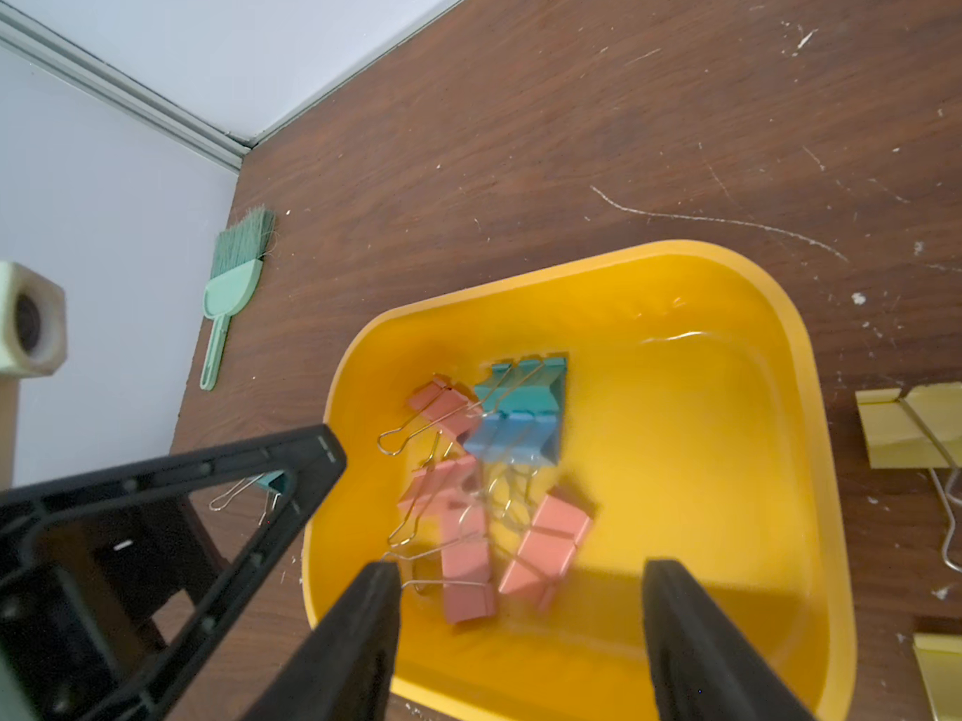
Tell me whether the bright yellow plastic storage box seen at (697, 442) sits left of the fingers.
Nope
Tell me whether the pink clip seen at (560, 526) sits left of the fingers.
Nope
